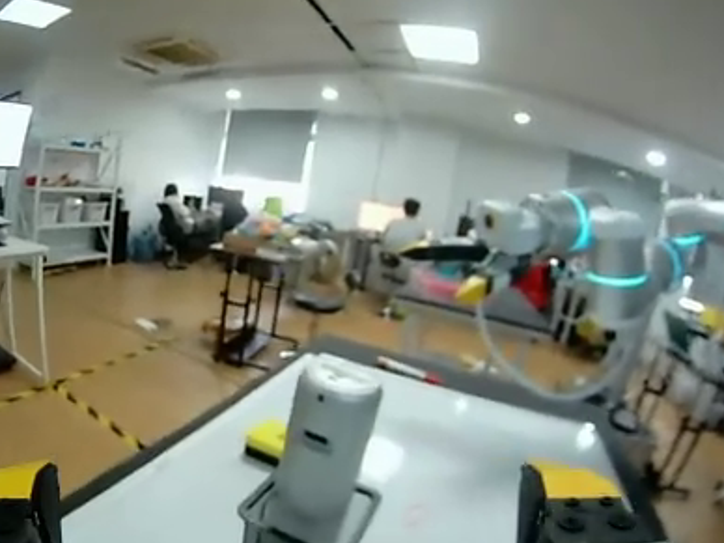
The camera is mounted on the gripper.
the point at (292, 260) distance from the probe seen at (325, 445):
2.04 m
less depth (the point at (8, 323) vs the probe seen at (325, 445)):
the probe seen at (325, 445)
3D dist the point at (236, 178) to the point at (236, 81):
1.47 m
